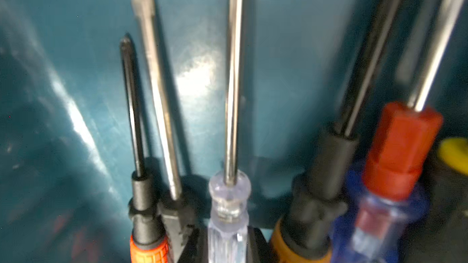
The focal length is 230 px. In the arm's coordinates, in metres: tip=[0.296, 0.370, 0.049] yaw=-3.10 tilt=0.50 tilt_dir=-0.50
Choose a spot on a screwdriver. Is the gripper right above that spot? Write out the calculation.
Screwdriver: pixel (226, 248)
Spot straight below the gripper: (230, 239)
Gap right in the image ≈ 0.001 m
Gap up in the image ≈ -0.001 m
Image right, in the arm's axes = (cos(yaw), sin(yaw)) = (cos(-3.10), sin(-3.10)) = (-0.999, -0.042)
Image up, in the arm's axes = (-sin(yaw), cos(yaw)) = (0.042, -0.999)
Move = gap right × image right + gap up × image up = 0.001 × (-0.999, -0.042) + (-0.001) × (0.042, -0.999) = (-0.001, 0.001) m
Goal = tip + move = (0.296, 0.370) + (-0.001, 0.001) = (0.295, 0.371) m
Length of the move = √((-0.001)² + 0.001²) = 0.001 m
Lined up (within 0.02 m)? 0.001 < 0.02, so yes
